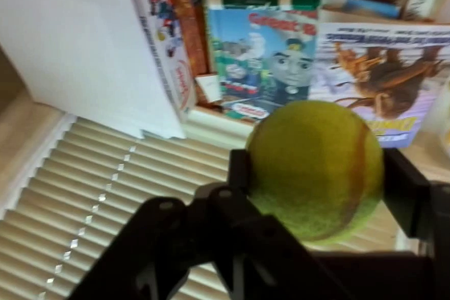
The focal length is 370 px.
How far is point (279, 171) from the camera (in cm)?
14.3
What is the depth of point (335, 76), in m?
0.434
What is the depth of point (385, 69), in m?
0.415
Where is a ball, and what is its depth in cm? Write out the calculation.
Pixel: (315, 170)
Edges: (258, 124), (372, 211)
Apparent span = √((372 − 258)² + (211 − 124)²) = 143 px
Actual span ≈ 5.7 cm
Depth = focal length × actual span ÷ apparent span = 370 × 5.7 ÷ 143 = 14.7 cm
